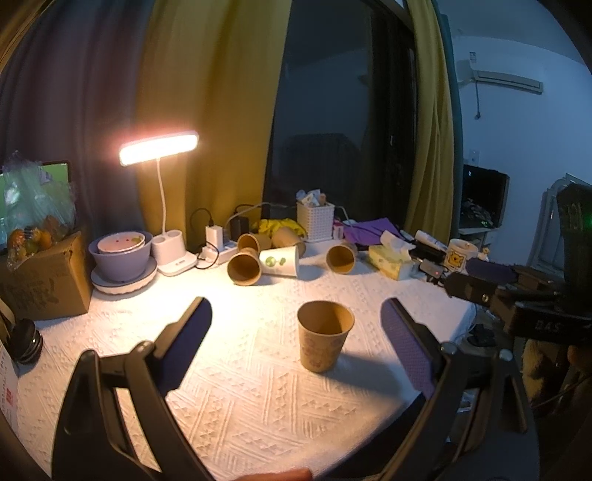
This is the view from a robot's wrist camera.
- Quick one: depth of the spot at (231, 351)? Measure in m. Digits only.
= 0.293
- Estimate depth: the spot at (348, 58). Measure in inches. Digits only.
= 36.1
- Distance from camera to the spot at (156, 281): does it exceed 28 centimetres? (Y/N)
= Y
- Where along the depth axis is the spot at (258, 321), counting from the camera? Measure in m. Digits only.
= 0.366
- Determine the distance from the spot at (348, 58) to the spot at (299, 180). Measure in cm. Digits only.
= 81.0
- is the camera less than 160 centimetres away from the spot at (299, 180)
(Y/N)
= Y
